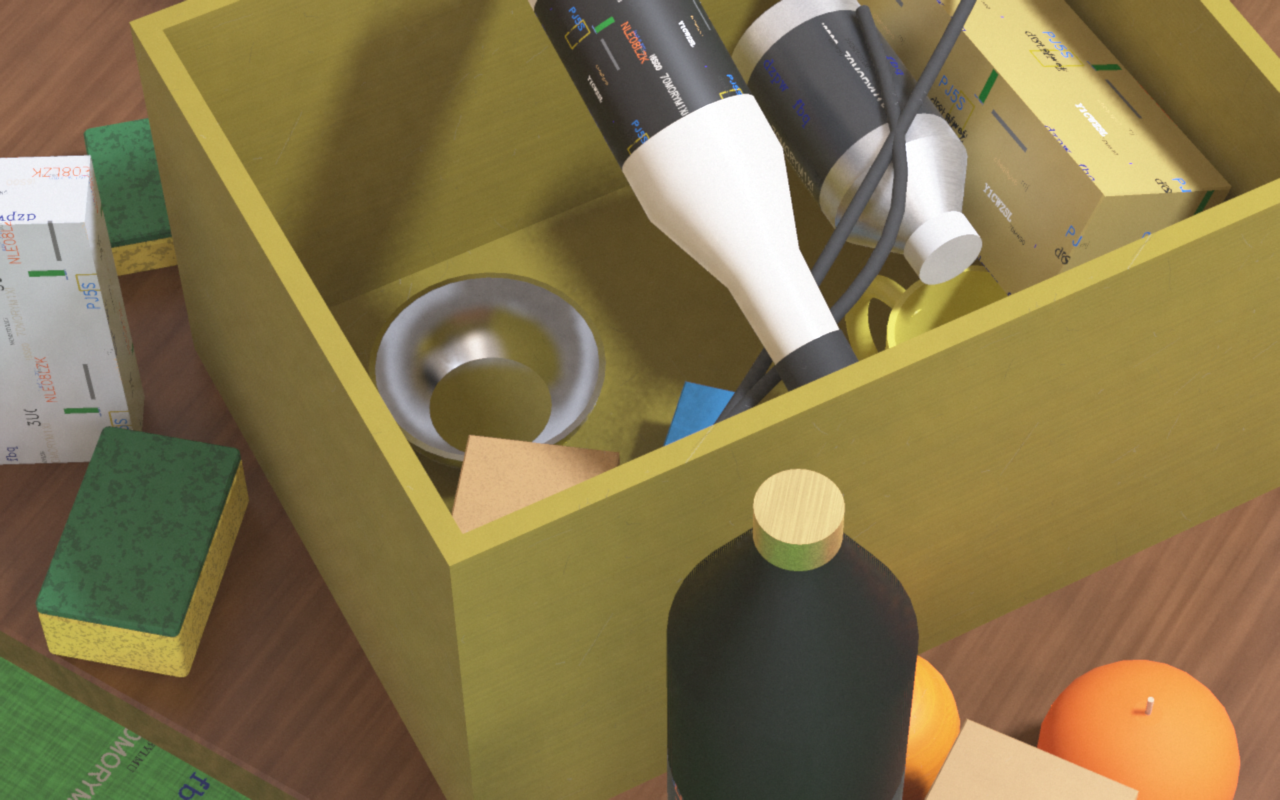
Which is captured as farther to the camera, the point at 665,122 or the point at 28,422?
the point at 28,422

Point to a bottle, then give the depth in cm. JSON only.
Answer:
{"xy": [849, 129], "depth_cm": 135.4}

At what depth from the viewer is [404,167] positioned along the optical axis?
57.72 inches

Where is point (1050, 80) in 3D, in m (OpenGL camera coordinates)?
(0.173, 0.135, -1.375)

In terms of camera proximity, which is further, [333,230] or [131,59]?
[131,59]

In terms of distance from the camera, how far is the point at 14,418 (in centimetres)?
144.0

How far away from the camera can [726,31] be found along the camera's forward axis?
150.6 cm

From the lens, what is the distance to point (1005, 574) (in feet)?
4.554

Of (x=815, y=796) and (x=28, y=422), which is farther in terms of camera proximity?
(x=28, y=422)

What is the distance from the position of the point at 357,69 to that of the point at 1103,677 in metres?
0.408

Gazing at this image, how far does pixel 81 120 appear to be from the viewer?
158.9cm

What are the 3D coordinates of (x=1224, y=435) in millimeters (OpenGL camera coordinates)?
(249, -15, -1391)

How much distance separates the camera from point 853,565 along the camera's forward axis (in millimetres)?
1099

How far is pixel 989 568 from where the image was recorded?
137.7 cm

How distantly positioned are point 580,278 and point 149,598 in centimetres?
27.0

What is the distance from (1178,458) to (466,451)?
0.992 feet

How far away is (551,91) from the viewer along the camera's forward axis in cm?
147.7

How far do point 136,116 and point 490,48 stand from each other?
239mm
